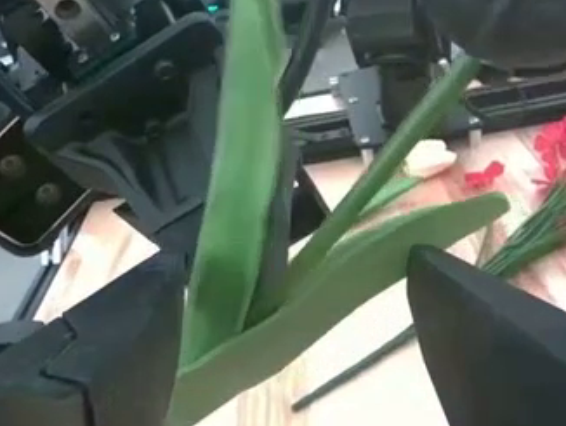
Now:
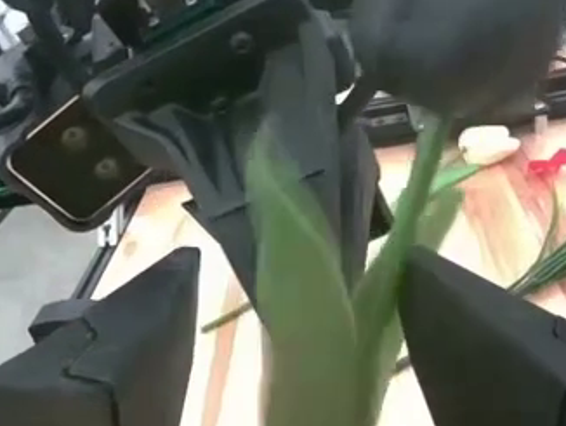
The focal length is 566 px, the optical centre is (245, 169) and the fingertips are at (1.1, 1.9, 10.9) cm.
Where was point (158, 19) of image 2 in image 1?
[87, 56]
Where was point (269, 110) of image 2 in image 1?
[199, 130]
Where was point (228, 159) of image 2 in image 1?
[165, 178]
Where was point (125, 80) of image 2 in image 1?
[63, 115]
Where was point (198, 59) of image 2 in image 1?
[127, 88]
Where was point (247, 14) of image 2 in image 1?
[167, 44]
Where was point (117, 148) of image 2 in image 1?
[56, 174]
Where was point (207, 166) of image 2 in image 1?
[146, 185]
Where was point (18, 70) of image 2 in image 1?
out of view
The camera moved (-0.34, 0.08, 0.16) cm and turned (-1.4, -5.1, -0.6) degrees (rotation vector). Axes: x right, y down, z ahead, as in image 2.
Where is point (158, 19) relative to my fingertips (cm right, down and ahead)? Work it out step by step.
Match in image 1: (87, 56)
Lens distortion: too large to triangulate
Estimated depth ≈ 14.1 cm
Right of the camera = (x − centre x) × depth ÷ focal length = (158 − 245) × 14.1 ÷ 566 = -2.2 cm
Down from the camera = (y − centre y) × depth ÷ focal length = (19 − 169) × 14.1 ÷ 566 = -3.7 cm
From the fingertips = (right, down, depth) − fingertips = (-2.2, -3.7, 14.1) − (1.1, 1.9, 10.9) = (-3.3, -5.6, 3.2) cm
If I closed now, would that point be between the fingertips? no
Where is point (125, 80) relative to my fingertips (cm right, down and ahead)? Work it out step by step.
Match in image 1: (63, 115)
Lens distortion: too large to triangulate
Estimated depth ≈ 13.6 cm
Right of the camera = (x − centre x) × depth ÷ focal length = (125 − 245) × 13.6 ÷ 566 = -2.9 cm
Down from the camera = (y − centre y) × depth ÷ focal length = (80 − 169) × 13.6 ÷ 566 = -2.1 cm
From the fingertips = (right, down, depth) − fingertips = (-2.9, -2.1, 13.6) − (1.1, 1.9, 10.9) = (-4.0, -4.0, 2.7) cm
If I closed now, would that point be between the fingertips? no
